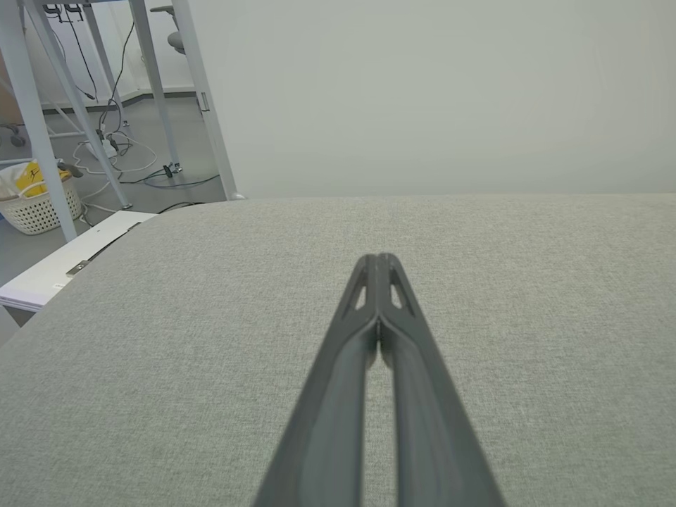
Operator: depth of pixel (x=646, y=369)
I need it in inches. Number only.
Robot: 8.6
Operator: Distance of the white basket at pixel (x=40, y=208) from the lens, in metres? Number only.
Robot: 1.273
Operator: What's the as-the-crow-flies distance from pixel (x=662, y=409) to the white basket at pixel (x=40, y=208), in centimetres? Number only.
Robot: 168.5
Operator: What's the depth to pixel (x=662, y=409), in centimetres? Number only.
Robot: 19.9
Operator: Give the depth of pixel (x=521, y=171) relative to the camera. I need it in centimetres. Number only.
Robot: 64.5
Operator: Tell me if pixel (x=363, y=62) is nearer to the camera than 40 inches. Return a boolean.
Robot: True
